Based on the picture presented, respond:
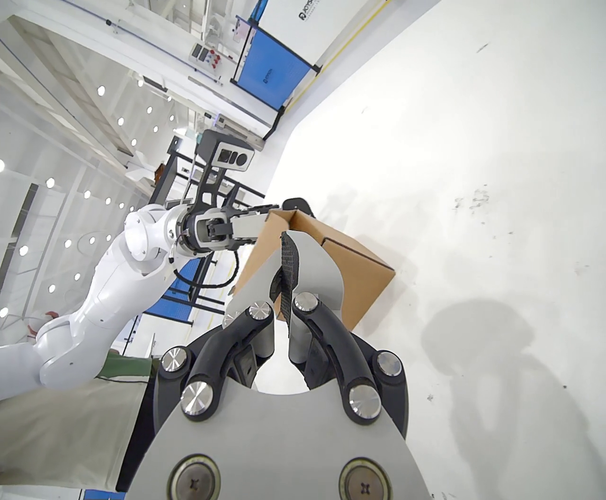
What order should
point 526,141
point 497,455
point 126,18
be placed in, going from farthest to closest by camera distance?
1. point 126,18
2. point 526,141
3. point 497,455

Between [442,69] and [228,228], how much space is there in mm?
292

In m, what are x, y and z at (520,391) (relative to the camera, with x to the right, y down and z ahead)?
(0.117, 0.074, 0.103)

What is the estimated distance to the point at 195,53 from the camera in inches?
111.82

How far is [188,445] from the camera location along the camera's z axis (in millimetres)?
50

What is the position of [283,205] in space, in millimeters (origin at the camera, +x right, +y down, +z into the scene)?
(-12, -49, 286)

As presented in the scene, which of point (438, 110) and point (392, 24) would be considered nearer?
point (438, 110)

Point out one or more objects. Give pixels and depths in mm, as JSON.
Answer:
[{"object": "carton", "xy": [352, 269], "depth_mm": 191}]

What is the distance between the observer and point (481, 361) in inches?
4.85

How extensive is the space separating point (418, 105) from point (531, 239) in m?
0.201

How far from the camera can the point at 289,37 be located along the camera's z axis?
104.80 inches

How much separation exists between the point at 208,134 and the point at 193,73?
363.6cm

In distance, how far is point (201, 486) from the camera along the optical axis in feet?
0.143

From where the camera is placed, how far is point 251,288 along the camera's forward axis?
10.1cm

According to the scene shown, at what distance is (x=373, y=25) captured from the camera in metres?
2.061

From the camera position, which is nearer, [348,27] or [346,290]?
[346,290]

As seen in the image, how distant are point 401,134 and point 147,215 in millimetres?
353

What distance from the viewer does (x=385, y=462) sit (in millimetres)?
47
